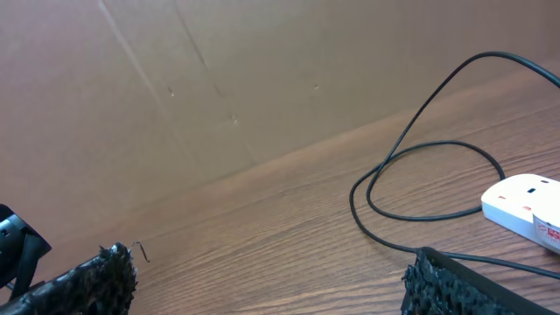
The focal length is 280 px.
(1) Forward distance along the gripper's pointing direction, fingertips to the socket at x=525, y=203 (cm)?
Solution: Around 14.9 cm
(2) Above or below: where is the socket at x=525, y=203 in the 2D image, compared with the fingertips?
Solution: Above
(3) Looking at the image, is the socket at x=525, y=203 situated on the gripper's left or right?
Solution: Right
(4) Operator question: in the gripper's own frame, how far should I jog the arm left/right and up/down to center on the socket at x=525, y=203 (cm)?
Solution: Right: 23.0 cm, then down: 7.7 cm
